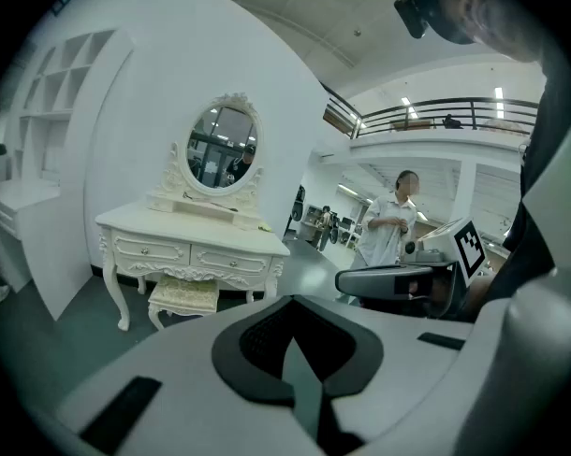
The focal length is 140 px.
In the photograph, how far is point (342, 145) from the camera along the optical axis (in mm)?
3017

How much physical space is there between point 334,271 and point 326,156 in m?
3.02

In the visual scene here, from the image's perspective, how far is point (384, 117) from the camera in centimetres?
230.3

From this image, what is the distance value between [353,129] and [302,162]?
3181 mm

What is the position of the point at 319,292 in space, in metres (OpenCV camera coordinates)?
(0.440, 0.831, 1.701)

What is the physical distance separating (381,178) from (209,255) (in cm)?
469.5

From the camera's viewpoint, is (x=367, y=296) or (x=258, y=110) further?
(x=258, y=110)

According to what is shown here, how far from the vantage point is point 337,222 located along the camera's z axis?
157.55 inches

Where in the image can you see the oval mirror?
(222, 147)

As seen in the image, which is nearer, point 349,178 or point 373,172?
point 373,172

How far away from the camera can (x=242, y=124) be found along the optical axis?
2.684 feet

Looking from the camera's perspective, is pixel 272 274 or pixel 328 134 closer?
pixel 272 274

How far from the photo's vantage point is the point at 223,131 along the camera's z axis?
792mm

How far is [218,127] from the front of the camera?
0.77 m

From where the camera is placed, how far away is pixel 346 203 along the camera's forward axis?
15.111 feet

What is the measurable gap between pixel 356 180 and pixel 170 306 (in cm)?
516.8

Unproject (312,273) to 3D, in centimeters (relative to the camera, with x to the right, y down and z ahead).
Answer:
(41.9, 71.6, 213.5)

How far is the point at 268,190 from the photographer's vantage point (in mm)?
1027
